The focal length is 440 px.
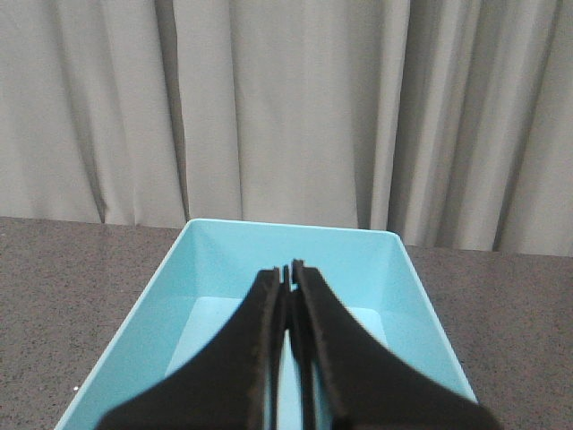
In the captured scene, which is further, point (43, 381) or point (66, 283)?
point (66, 283)

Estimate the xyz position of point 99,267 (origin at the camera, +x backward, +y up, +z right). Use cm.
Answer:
(-59.6, -9.8, -25.3)

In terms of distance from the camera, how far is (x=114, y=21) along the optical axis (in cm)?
58.7

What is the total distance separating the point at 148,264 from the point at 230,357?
0.569m

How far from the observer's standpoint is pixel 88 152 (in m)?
0.690

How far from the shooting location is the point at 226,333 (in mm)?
84

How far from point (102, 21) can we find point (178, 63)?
0.115 meters

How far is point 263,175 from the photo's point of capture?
698 millimetres

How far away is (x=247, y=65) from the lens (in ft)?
2.092

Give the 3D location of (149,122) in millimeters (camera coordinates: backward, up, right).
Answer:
(-643, 106, -202)

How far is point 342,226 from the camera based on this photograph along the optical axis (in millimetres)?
710

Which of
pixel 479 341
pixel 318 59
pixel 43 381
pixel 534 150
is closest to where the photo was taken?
pixel 43 381

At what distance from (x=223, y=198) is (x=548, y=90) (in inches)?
19.88

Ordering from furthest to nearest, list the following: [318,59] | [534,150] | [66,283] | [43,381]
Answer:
[534,150] > [318,59] > [66,283] > [43,381]

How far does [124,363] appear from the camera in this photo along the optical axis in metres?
0.317

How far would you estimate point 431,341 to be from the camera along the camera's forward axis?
345 mm

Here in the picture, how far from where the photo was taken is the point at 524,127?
2.170 ft

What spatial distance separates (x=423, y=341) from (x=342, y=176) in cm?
35.2

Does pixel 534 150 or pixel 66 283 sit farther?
pixel 534 150

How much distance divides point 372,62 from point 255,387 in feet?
2.049

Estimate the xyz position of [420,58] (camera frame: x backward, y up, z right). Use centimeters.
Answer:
(-63.0, 19.5, 19.0)

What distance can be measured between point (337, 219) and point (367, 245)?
7.91 inches

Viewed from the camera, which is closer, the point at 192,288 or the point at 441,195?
the point at 192,288
